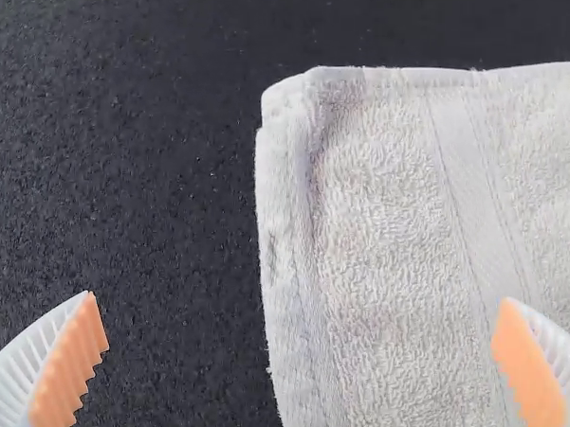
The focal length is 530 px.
The camera depth at the spot at pixel (341,302) is 16.0 cm.
Of the spot at pixel (475,141) and the spot at pixel (96,394), the more remote from the camera is the spot at pixel (475,141).
The front-to-back separation from the spot at pixel (18,408) back to the spot at pixel (354,274) is 8.1 cm.
